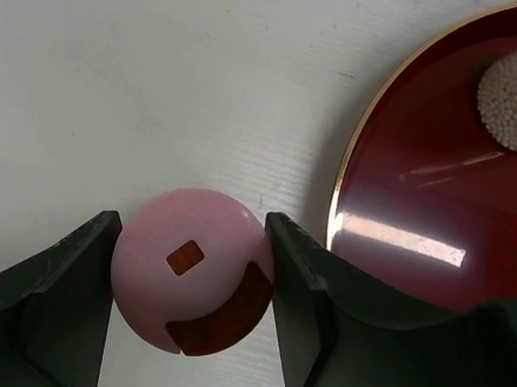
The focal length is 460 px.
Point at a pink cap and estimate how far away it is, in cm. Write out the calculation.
Location: (193, 259)
Endpoints: (191, 189), (191, 354)
Size in the image = 354 - 189 = 165 px
Real size ≈ 4.5 cm
Depth = focal length * real size / size in the image = 460 * 4.5 / 165 = 12.5 cm
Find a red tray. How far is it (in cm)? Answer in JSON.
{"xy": [463, 221], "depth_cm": 24.9}
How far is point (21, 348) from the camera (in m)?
0.08
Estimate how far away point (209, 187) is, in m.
0.24
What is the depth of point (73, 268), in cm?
10.3
